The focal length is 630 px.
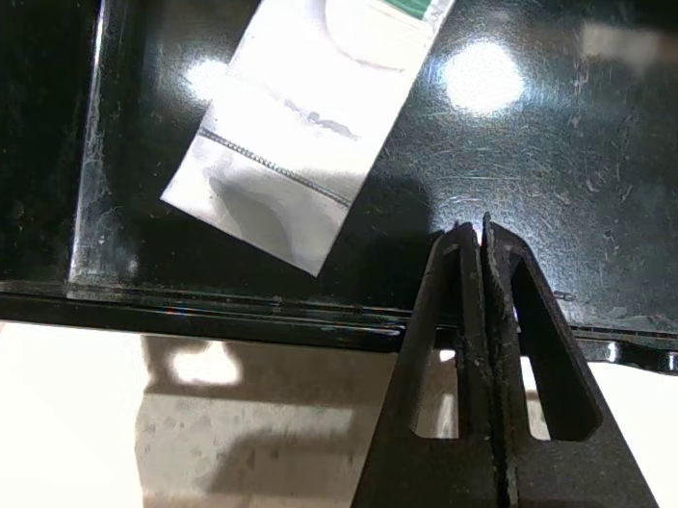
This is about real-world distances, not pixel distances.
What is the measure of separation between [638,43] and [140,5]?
12.9cm

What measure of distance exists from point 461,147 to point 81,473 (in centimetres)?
12.4

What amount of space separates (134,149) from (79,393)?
0.203 feet

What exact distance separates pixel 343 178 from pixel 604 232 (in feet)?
0.231

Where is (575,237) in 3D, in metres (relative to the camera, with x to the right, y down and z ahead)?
(0.063, -0.005, 0.160)

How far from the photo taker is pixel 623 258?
0.522 feet

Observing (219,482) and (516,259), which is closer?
(516,259)

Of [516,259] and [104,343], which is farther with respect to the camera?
[104,343]

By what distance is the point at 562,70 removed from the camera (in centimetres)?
16.3

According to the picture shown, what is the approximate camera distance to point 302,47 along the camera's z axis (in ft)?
0.549

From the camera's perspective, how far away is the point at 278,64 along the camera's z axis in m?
0.167

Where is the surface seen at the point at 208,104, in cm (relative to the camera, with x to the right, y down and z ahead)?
(-3.2, -3.8, 16.6)

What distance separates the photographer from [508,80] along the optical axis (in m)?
0.164

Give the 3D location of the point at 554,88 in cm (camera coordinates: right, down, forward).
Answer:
(5.8, -4.4, 16.3)

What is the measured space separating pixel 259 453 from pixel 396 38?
112mm

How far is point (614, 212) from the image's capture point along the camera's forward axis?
6.31 inches

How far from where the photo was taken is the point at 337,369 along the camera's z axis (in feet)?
0.527

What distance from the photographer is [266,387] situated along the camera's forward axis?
0.161 meters

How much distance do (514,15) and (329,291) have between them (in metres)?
0.088

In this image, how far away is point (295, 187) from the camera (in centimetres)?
16.6

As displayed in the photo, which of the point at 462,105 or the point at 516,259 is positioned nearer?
the point at 516,259
